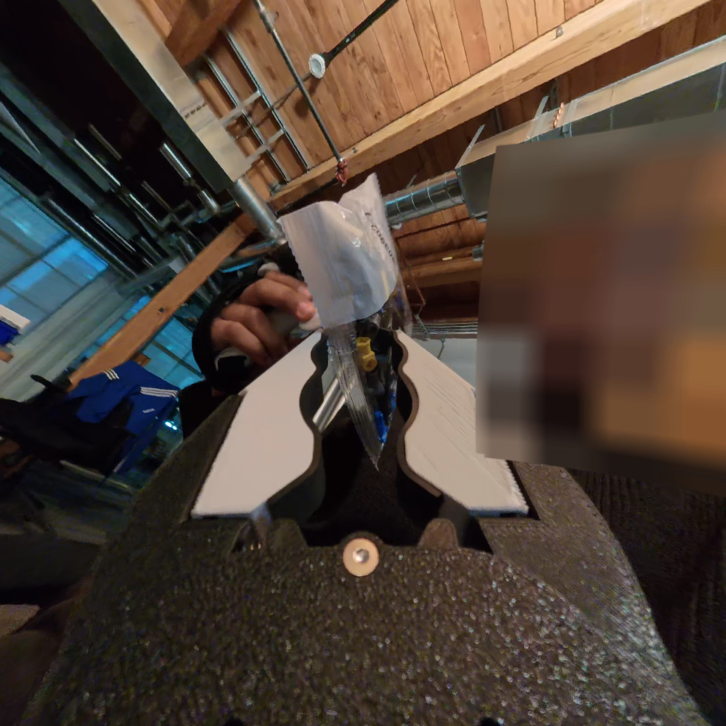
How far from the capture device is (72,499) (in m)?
2.385

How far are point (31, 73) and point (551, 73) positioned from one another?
4.878 meters

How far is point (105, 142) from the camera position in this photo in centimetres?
337.5

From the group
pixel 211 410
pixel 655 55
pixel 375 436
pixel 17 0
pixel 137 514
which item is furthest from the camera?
pixel 17 0

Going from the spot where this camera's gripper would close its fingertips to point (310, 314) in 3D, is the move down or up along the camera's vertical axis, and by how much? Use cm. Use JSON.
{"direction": "up", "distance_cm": 2.2}

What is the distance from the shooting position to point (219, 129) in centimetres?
240.5

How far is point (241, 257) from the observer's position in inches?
119.78

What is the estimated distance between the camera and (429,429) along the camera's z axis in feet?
0.269

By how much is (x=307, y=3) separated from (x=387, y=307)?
3.076m

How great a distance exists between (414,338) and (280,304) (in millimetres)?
3277

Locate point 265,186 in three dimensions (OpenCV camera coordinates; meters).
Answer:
(-1.056, -1.909, 3.290)

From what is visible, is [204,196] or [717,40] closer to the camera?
[717,40]

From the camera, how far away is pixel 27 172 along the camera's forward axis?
434.0 centimetres

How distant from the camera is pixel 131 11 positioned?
6.414 feet

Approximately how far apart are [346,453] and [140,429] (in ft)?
7.457

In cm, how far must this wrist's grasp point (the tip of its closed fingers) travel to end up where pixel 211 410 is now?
21.6

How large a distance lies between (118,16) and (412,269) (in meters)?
2.654

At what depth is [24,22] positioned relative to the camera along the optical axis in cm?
277.5

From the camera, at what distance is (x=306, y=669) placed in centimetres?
4.0

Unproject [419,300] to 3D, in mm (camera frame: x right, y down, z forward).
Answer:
(680, -757, 3665)

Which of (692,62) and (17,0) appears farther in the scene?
(17,0)

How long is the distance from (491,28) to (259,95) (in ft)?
6.071

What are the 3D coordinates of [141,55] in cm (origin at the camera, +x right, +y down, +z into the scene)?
(-145.5, -201.6, 199.9)

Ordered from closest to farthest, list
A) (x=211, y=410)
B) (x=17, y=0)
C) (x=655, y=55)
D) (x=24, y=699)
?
(x=24, y=699), (x=211, y=410), (x=655, y=55), (x=17, y=0)

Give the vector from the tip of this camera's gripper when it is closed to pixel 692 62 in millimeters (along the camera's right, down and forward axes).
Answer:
(1263, -1136, 1015)

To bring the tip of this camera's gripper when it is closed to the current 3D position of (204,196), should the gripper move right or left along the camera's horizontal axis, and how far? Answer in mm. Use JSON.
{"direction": "left", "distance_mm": 1437}

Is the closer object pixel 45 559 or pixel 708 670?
pixel 708 670
